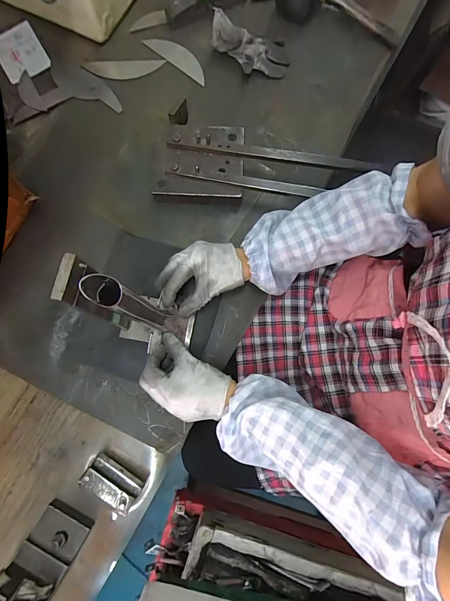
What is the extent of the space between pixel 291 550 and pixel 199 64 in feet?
2.785

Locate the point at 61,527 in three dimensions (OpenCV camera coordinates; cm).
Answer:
(-20.5, 28.4, 39.1)

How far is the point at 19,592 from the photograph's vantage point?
1.120 ft

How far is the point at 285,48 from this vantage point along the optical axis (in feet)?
1.809

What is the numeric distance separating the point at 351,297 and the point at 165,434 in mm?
336

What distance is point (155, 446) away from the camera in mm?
432

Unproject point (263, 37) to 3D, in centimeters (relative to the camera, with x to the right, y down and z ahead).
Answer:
(6.7, -45.9, 54.7)

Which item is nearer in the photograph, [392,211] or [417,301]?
[417,301]

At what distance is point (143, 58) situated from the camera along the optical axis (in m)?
0.557

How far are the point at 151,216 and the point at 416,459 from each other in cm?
52.2

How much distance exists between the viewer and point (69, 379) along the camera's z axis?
446 mm

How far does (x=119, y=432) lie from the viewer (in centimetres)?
43.4

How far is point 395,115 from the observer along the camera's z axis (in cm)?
128.5

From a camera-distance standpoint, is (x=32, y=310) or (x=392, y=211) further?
(x=32, y=310)

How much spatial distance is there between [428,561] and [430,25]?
1224 millimetres

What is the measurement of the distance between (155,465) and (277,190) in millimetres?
432

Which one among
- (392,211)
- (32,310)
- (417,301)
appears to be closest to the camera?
(417,301)

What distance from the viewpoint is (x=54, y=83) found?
549 mm

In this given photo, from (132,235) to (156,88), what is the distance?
0.899 ft

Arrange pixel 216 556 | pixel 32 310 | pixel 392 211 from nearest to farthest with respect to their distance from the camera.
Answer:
pixel 392 211 < pixel 32 310 < pixel 216 556

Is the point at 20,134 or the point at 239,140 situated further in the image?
the point at 20,134

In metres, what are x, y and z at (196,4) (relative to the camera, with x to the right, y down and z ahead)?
(-0.051, -0.520, 0.549)

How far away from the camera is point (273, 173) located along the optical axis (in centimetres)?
51.8
